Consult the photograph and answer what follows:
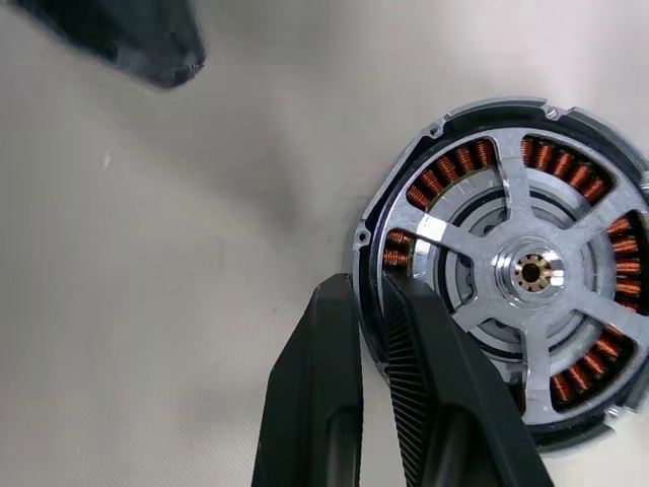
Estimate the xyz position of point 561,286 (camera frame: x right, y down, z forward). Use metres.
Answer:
(0.058, 0.010, 0.096)

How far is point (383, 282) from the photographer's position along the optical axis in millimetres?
92

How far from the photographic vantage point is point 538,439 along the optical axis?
0.10 meters

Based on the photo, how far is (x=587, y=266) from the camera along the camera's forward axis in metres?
0.10

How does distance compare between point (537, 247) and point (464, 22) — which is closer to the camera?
point (537, 247)

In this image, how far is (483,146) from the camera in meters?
0.10

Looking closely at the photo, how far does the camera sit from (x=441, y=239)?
0.10 meters

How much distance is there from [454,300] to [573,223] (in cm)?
3.6

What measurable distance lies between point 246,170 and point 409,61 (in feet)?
0.23

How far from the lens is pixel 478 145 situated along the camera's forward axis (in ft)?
0.34

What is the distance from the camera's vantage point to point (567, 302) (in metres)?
0.10

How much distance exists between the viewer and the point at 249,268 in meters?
0.12

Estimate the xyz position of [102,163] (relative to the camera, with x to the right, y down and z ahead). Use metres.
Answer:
(-0.061, -0.023, 0.113)

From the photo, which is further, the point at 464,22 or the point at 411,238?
the point at 464,22

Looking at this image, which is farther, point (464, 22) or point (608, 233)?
point (464, 22)

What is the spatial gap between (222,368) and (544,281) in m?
0.09
